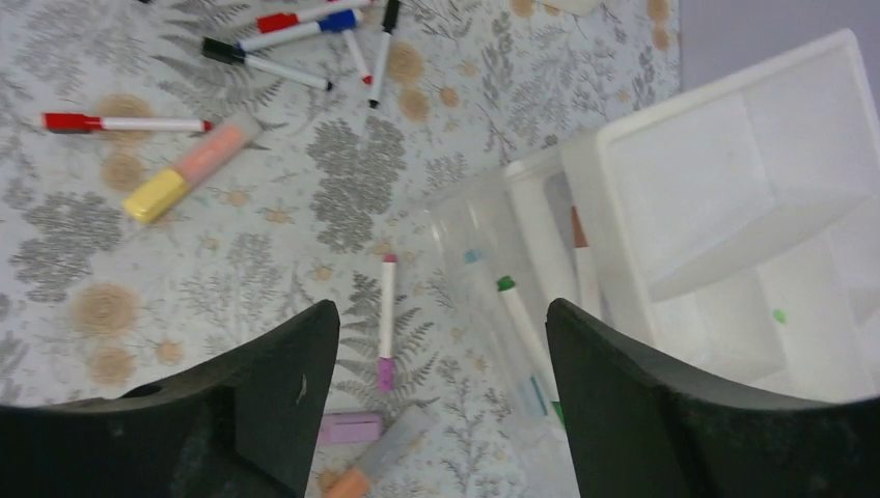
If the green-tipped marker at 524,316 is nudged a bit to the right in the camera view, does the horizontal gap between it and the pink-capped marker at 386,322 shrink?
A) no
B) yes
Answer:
A
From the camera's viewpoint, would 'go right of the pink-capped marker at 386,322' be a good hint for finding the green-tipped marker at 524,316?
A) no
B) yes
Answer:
B
